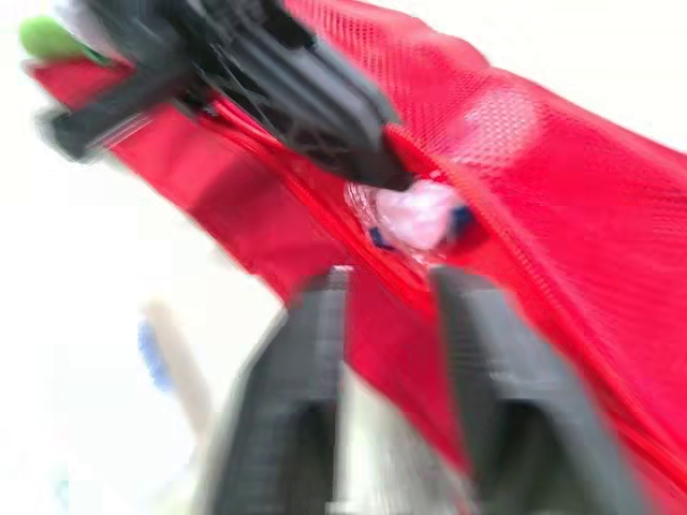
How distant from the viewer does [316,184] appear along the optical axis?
18.4cm

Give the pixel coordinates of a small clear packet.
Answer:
(413, 215)

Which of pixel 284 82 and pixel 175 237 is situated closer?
pixel 284 82

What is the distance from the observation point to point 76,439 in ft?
0.438

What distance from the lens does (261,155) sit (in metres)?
0.185

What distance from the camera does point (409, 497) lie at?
0.416 feet

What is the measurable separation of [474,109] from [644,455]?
14.0cm

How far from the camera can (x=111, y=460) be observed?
13.0cm

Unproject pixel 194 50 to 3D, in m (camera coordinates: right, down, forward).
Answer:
(-0.046, -0.064, 0.131)

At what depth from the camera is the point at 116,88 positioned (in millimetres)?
127

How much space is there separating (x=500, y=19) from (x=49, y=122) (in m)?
0.281

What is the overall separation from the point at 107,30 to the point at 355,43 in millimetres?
112

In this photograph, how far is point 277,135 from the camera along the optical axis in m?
0.147

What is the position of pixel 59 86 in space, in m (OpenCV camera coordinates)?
(-0.156, -0.094, 0.232)

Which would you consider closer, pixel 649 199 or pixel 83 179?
pixel 649 199

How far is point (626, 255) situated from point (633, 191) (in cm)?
3.0

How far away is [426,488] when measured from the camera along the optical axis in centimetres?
12.8
